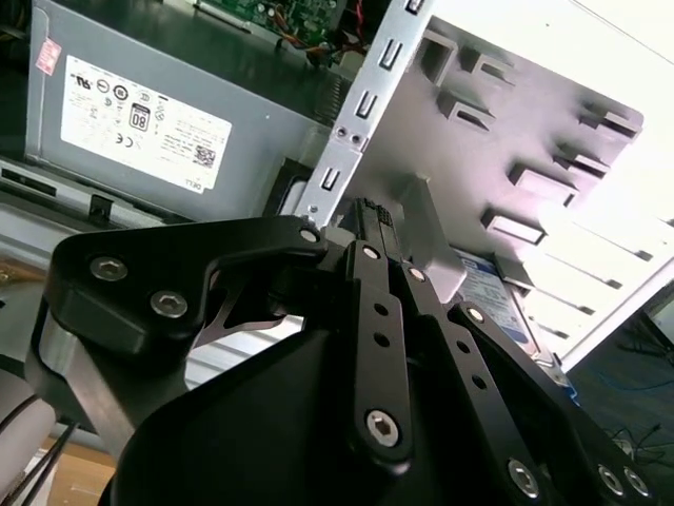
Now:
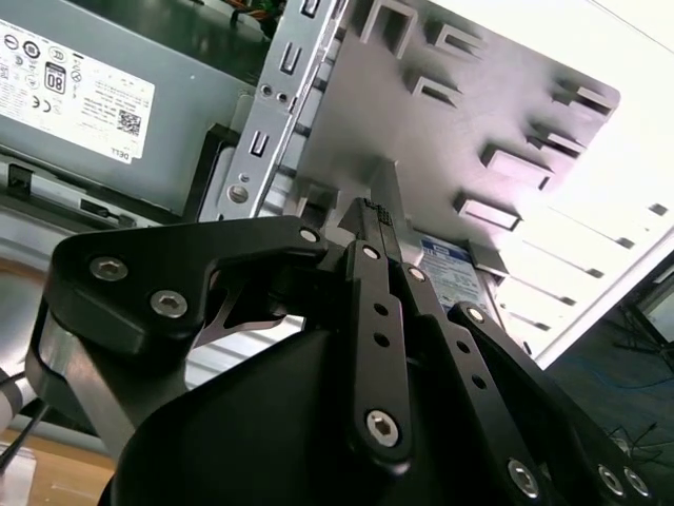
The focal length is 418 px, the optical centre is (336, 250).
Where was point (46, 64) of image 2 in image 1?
[133, 105]
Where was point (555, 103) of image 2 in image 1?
[582, 126]
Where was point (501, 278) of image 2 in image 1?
[527, 291]
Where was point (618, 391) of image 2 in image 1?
[623, 393]
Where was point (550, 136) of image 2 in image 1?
[577, 157]
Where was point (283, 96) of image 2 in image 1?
[356, 137]
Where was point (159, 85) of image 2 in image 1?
[236, 124]
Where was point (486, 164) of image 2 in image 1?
[514, 183]
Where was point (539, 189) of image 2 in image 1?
[564, 205]
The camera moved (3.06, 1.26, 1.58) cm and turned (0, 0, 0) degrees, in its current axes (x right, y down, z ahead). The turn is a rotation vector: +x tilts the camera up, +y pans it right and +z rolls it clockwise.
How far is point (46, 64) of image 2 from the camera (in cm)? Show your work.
In image 1: (133, 105)
Lens distortion: small
Corrected for the turn = (133, 105) rotated by (0, 0, 0) degrees = (133, 105)
Parallax in x = 133 - 46 = 87 px
Pixels from centre = 133 - 336 = -203 px
Depth = (focal length * move right - pixels from centre * move ahead) / parallax = (418 * 3.06 - (-203) * 1.58) / 87 = (1279.08 - (-320.74)) / 87 = 1599.82 / 87 = 18.4 cm
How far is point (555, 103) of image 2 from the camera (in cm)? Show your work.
In image 1: (582, 126)
Lens distortion: small
Corrected for the turn = (582, 126) rotated by (0, 0, 0) degrees = (582, 126)
Parallax in x = 582 - 555 = 27 px
Pixels from centre = 582 - 336 = 246 px
Depth = (focal length * move right - pixels from centre * move ahead) / parallax = (418 * 3.06 - 246 * 1.58) / 27 = (1279.08 - 388.68) / 27 = 890.4 / 27 = 33.0 cm
